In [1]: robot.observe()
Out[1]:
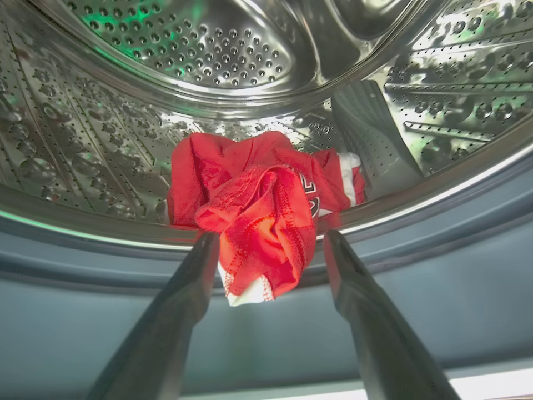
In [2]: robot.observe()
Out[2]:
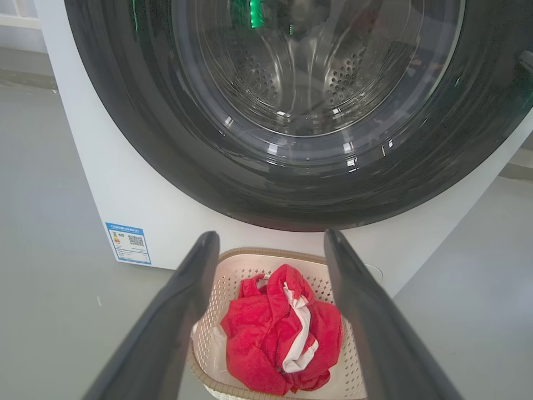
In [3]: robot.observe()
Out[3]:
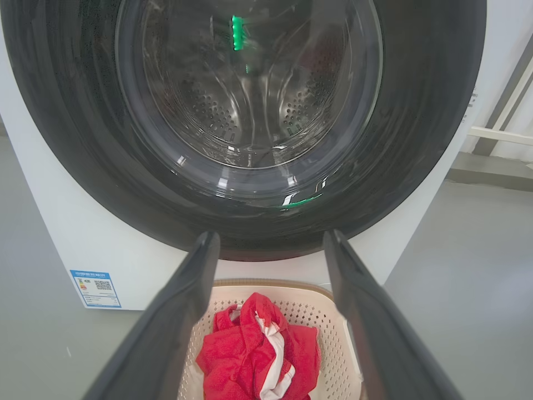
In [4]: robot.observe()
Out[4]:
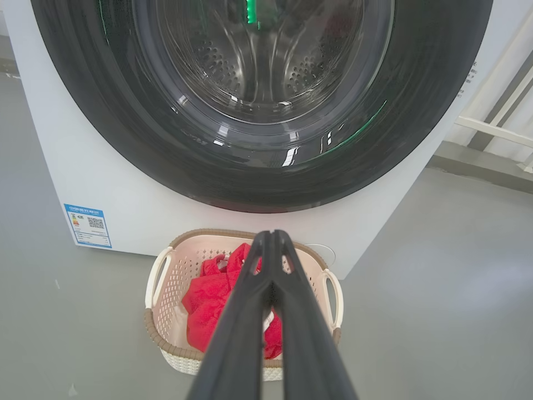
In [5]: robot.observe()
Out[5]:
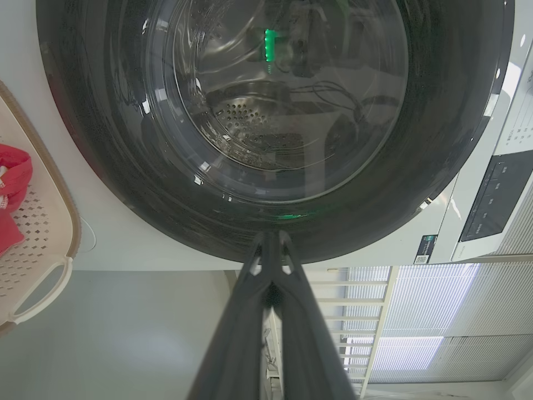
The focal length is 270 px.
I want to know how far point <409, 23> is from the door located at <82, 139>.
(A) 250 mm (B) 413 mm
(B) 413 mm
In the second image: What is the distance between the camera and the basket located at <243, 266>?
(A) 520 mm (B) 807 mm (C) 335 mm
(A) 520 mm
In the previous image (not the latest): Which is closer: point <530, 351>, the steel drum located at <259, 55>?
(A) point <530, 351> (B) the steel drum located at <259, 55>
(B) the steel drum located at <259, 55>
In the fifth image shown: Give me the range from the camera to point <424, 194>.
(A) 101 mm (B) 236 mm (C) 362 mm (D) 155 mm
(C) 362 mm
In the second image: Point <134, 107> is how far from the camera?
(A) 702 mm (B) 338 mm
(B) 338 mm
